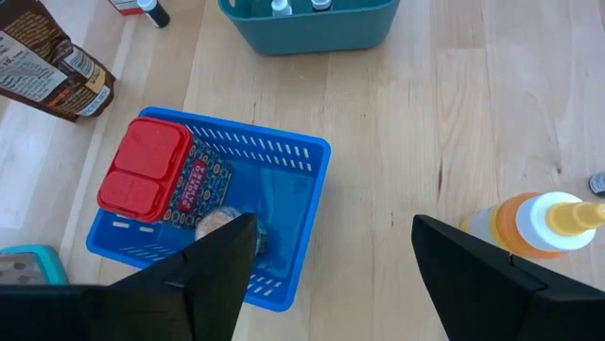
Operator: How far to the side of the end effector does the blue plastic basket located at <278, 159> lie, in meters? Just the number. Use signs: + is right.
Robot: -0.033
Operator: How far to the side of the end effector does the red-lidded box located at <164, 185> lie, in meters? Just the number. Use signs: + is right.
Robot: -0.098
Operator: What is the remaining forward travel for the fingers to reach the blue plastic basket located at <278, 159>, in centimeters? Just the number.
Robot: 14.1
